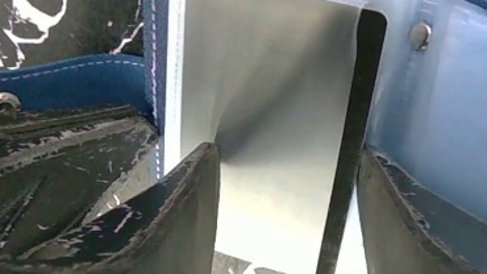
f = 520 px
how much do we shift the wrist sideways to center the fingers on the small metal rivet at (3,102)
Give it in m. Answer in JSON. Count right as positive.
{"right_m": -0.078}

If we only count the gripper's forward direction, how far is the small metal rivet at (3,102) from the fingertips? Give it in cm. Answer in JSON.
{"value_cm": 0.7}

